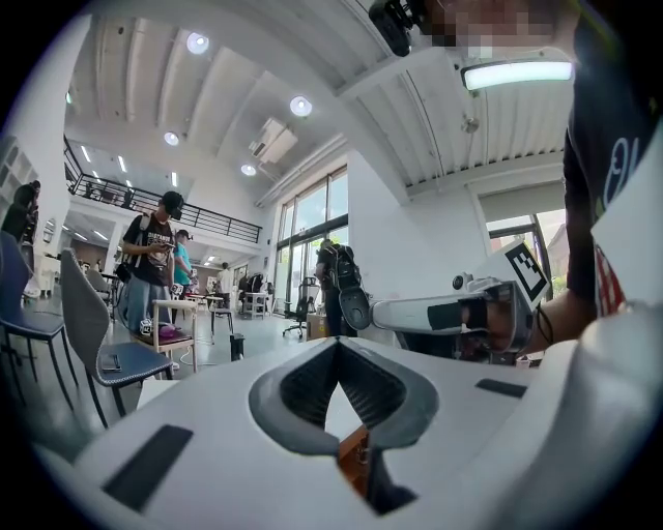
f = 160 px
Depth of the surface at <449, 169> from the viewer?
approx. 1864 mm
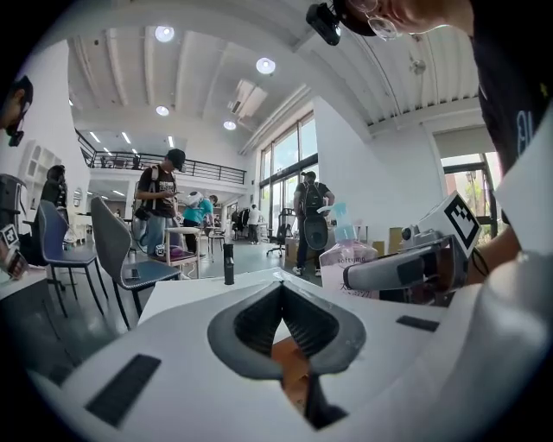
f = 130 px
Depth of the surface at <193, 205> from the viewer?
approx. 2318 mm
